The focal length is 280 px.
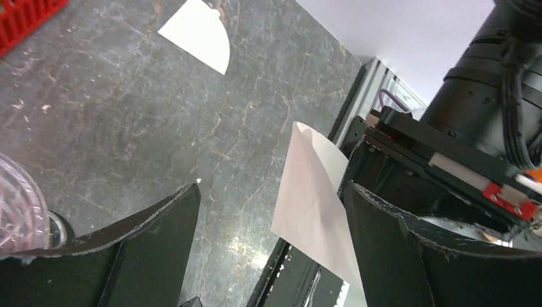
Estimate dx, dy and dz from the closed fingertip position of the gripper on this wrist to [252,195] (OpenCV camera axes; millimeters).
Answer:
(-33, 45, 276)

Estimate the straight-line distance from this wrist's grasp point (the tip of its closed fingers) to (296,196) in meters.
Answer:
0.088

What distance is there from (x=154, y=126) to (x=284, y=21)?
35.8 cm

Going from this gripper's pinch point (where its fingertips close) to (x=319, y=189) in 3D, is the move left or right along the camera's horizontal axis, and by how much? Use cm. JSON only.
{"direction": "right", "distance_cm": 3.6}

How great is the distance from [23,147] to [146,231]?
0.333 meters

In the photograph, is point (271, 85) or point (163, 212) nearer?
point (163, 212)

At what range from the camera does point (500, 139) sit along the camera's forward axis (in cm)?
14.3

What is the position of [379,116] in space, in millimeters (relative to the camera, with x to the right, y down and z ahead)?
(64, -23, 170)

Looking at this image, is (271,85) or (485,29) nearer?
(485,29)

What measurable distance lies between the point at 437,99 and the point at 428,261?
13.2 cm

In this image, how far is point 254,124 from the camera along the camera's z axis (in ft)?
1.526

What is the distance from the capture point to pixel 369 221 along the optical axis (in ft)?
0.364

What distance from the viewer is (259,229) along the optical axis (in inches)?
16.31

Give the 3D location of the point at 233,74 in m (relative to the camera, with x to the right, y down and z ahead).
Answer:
(-0.072, -0.137, 0.475)

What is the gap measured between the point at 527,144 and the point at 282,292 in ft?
1.151

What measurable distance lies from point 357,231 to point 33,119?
15.14 inches

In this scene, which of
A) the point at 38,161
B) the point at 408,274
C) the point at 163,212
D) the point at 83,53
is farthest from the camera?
the point at 83,53

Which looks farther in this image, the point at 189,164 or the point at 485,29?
the point at 189,164

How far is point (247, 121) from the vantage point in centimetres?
46.0

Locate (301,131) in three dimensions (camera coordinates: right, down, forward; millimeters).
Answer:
(23, -19, 236)

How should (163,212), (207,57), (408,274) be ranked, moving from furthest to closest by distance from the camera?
(207,57) > (163,212) > (408,274)

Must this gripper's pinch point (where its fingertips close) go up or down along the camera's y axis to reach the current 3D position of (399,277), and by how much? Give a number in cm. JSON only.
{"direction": "down", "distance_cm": 2.0}

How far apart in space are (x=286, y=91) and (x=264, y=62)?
0.220 ft

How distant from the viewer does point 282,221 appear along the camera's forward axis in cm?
24.5

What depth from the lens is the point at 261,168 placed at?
0.447m

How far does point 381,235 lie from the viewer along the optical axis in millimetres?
98

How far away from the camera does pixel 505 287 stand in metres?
0.049
